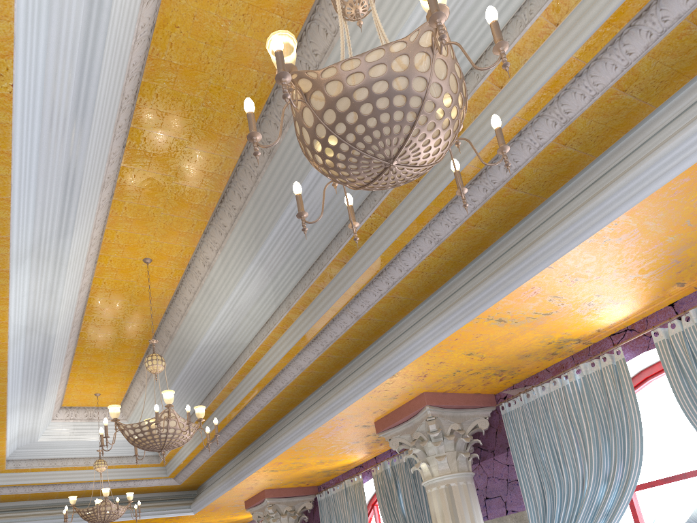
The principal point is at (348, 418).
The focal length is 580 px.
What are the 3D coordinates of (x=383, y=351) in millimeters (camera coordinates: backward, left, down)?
(-5966, -359, -688)

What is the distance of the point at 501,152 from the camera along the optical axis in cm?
244

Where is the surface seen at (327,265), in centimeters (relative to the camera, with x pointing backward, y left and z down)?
(-523, 19, -137)

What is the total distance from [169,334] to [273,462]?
2288 mm

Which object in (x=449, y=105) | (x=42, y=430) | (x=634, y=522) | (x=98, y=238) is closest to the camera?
(x=449, y=105)

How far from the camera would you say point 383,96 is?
2.05 m

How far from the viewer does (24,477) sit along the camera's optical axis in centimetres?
978

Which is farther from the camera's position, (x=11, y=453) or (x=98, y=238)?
(x=11, y=453)

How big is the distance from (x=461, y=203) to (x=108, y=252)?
11.9 ft

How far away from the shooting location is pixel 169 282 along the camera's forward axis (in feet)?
21.5

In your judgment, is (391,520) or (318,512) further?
(318,512)

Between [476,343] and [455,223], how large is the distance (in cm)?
122

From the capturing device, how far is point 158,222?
5.55m

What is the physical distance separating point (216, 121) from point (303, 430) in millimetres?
3710

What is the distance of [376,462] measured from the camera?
9.15 metres

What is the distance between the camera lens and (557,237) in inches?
154

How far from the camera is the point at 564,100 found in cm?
344

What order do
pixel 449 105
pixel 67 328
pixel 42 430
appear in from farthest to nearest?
pixel 42 430 > pixel 67 328 > pixel 449 105

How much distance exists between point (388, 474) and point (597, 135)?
572 centimetres

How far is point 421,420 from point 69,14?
15.5ft

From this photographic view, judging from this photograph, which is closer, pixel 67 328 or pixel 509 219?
pixel 509 219

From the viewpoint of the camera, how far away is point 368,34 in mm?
3627

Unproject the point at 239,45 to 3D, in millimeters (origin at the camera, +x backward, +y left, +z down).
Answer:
(-3943, 734, -2522)
